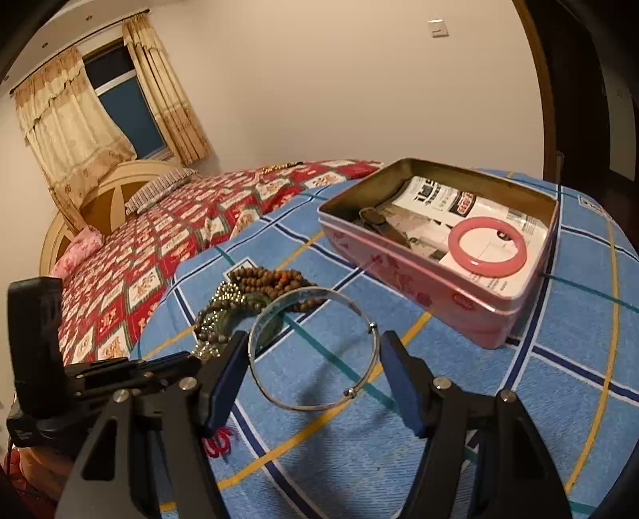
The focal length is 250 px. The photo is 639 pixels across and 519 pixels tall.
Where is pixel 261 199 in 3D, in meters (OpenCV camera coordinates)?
(-0.099, -0.141, 0.452)

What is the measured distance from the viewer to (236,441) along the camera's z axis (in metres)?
0.125

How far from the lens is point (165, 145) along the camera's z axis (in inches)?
64.81

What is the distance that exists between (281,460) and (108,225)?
86.40 inches

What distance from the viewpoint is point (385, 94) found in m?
1.012

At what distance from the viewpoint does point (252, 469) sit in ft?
0.351

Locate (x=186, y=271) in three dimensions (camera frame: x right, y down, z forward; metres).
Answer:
(-0.160, -0.002, 0.284)

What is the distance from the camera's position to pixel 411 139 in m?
1.115

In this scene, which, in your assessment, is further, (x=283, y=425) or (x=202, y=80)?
(x=202, y=80)

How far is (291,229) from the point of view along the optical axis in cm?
30.5

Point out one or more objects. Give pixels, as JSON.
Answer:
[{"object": "silver bangle", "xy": [313, 351]}]

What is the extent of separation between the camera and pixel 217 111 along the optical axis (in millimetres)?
1807

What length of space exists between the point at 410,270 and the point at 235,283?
16.1 centimetres

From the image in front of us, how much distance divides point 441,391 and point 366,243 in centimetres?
13.4

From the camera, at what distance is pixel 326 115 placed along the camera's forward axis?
1358mm

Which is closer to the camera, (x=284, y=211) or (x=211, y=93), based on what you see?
(x=284, y=211)

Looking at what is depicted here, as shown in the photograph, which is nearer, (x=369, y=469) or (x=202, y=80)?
(x=369, y=469)

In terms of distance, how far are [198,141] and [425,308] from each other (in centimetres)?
224.2
